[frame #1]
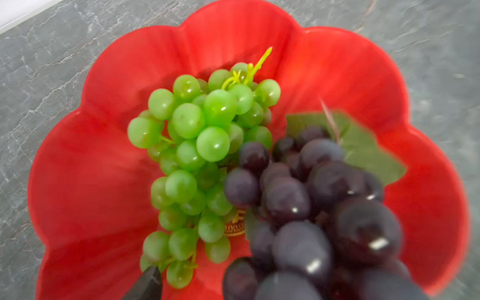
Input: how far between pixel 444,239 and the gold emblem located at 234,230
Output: 117 mm.
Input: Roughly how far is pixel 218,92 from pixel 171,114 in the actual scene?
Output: 38 mm.
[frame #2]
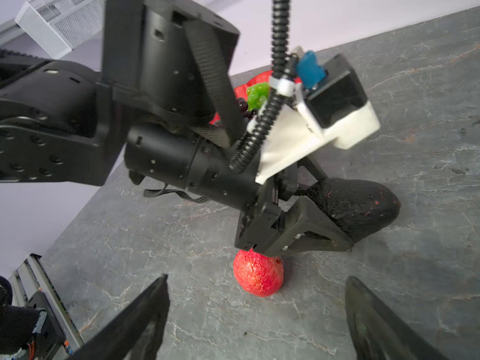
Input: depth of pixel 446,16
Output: 336 mm.
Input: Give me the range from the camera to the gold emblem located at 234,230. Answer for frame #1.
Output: 157 mm.
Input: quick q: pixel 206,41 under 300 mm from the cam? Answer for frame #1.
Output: Yes.
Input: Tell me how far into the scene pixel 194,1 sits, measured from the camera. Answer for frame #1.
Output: 225 mm.
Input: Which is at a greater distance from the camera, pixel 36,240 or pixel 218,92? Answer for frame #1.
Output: Pixel 36,240.
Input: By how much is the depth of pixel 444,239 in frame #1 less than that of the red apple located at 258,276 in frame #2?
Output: 84 mm.
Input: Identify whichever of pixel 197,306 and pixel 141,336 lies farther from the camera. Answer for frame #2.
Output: Pixel 197,306.
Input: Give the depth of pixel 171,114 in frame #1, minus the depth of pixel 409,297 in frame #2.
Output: -36 mm.
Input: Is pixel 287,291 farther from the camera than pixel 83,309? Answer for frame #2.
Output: No.
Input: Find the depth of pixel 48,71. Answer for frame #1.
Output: 207 mm.
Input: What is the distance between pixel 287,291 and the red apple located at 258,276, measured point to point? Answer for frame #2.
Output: 50 mm.
